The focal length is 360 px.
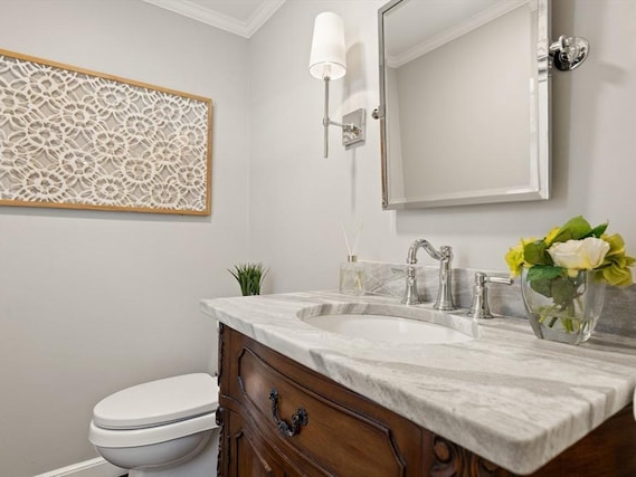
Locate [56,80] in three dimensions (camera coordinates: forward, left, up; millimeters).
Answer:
(1595, 1160, 699)

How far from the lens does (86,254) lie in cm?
167

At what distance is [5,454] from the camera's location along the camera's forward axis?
1486 millimetres

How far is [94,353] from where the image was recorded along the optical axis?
1.68 meters

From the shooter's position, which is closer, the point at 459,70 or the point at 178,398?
the point at 459,70

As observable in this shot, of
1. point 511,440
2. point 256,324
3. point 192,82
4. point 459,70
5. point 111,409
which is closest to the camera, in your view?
point 511,440

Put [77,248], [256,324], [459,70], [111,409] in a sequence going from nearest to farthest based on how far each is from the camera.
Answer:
[256,324], [459,70], [111,409], [77,248]

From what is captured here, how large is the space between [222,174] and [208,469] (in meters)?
1.46

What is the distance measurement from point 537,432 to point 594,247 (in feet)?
1.22

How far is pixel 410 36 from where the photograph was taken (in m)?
1.08

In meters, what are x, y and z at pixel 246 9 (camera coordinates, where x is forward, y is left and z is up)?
(1.95, 0.39, 1.24)

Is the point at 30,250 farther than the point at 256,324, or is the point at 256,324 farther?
the point at 30,250

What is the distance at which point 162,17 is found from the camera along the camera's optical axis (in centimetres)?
187

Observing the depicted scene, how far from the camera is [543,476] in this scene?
15.8 inches

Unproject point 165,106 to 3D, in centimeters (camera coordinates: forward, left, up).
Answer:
(186, 79, 68)

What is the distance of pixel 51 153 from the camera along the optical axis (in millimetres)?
1590

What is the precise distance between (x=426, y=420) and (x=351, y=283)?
812mm

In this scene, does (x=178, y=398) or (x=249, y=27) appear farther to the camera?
(x=249, y=27)

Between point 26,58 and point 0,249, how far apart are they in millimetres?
820

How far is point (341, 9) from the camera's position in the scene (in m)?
1.39

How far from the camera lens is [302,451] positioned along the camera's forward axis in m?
0.62

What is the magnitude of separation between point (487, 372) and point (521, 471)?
174 mm

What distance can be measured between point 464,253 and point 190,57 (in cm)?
179
